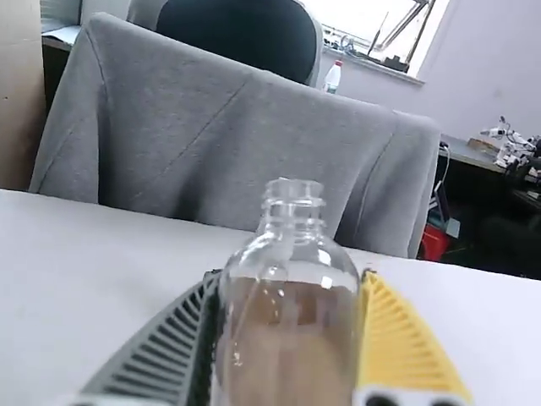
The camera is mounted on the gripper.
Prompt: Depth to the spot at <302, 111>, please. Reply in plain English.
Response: The z-distance from the camera to the spot at <302, 111> is 18.5 inches.

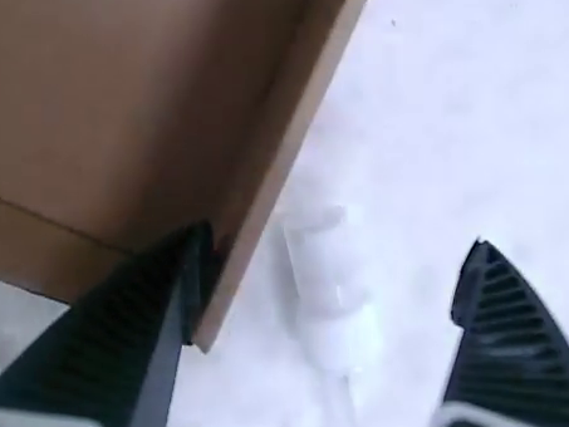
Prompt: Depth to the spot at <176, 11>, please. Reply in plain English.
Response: The z-distance from the camera to the spot at <176, 11> is 6.0 inches.

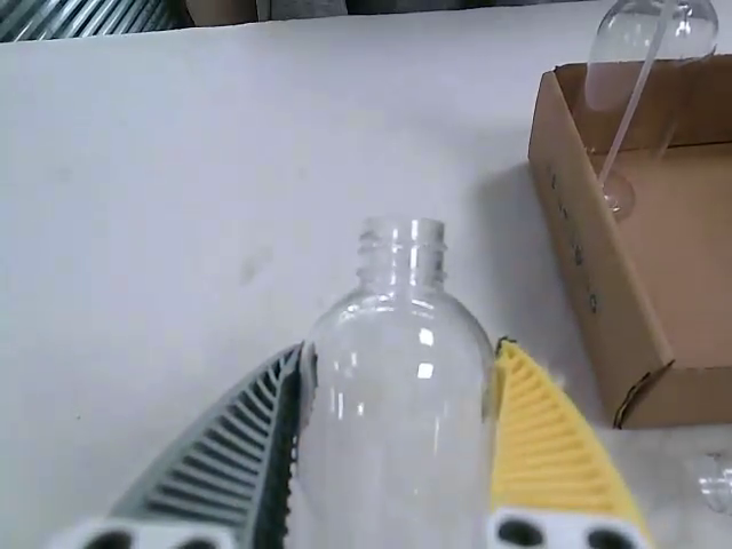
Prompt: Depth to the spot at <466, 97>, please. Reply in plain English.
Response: The z-distance from the camera to the spot at <466, 97> is 13.6 inches.

